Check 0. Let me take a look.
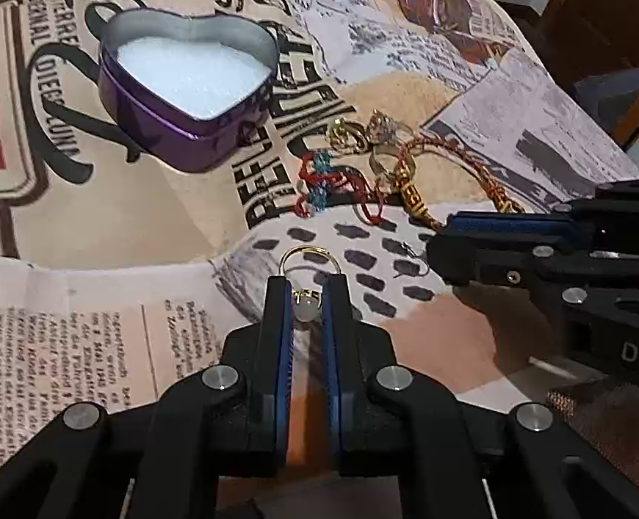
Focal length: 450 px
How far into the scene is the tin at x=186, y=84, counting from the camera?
21.4cm.

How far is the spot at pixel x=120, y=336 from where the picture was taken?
14.7cm.

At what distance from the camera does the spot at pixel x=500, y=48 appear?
40.7cm.

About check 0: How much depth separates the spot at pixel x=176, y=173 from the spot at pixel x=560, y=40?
158.2cm.

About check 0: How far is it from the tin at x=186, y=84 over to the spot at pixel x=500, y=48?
34.8cm.

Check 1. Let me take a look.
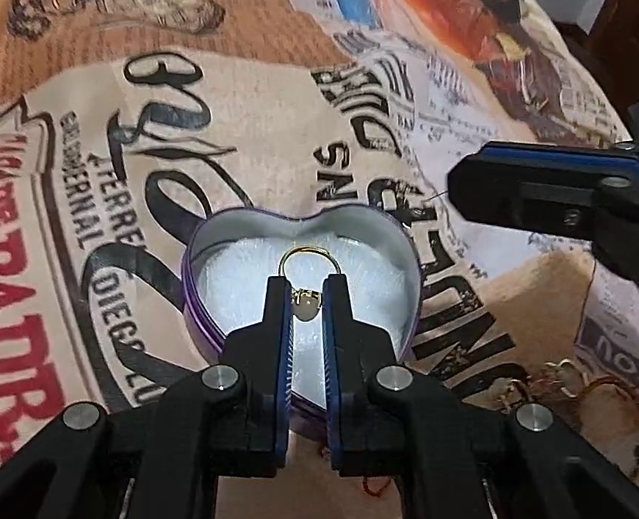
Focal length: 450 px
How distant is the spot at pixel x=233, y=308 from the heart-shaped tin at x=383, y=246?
7.6cm.

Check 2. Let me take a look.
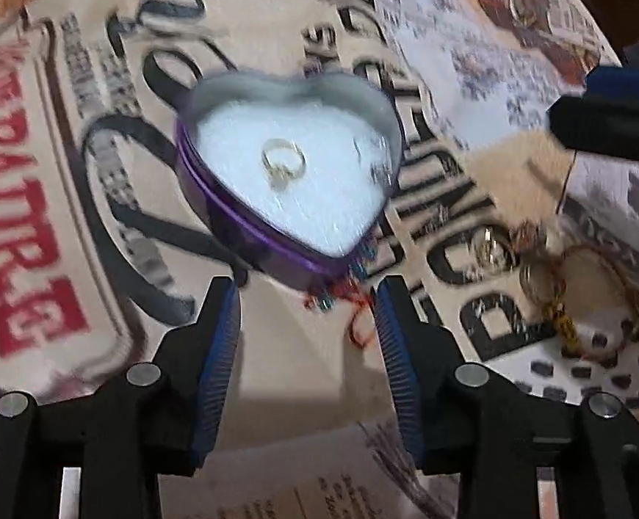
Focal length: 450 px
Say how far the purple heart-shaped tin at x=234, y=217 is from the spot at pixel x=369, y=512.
11.9cm.

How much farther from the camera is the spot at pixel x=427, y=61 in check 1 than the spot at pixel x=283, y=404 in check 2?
20.8cm.

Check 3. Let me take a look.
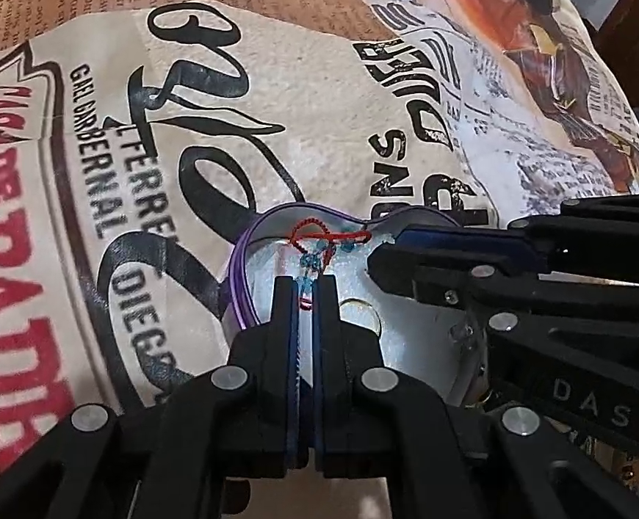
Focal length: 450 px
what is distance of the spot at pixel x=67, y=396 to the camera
13.0cm.

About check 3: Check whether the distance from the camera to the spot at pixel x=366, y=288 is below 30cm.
Yes.

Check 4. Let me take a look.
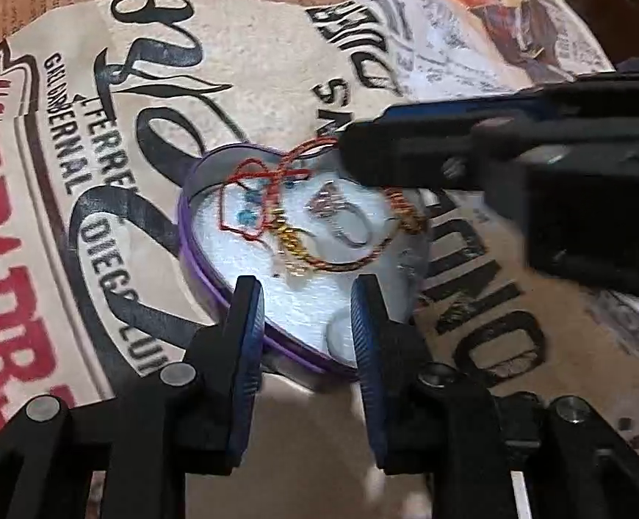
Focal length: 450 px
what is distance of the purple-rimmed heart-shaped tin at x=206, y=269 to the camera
16.0cm.

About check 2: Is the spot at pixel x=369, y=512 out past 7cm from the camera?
Yes.

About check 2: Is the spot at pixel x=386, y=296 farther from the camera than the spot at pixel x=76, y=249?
No.

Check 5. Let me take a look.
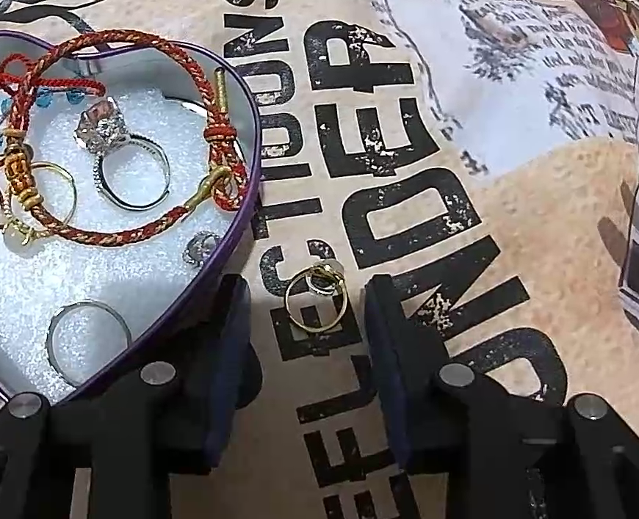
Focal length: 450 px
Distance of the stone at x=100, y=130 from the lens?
10.5cm.

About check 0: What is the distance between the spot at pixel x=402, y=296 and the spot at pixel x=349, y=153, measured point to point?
8.0cm.

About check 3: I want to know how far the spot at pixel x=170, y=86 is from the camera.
21.6cm.

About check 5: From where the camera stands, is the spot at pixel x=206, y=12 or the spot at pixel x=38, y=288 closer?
The spot at pixel x=38, y=288.

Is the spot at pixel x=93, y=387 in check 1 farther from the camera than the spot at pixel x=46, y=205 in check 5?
Yes.

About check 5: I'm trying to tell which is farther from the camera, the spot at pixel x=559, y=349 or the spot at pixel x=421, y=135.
The spot at pixel x=421, y=135.

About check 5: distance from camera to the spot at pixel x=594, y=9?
22.4cm.

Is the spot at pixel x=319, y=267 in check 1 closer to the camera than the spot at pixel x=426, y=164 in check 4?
No.

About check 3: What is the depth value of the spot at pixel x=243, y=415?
8.0cm.

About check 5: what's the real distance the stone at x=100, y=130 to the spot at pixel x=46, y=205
2.5cm.

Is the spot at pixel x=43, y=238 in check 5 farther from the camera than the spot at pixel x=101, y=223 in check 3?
No.

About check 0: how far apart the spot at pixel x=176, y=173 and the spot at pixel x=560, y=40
225.5cm.

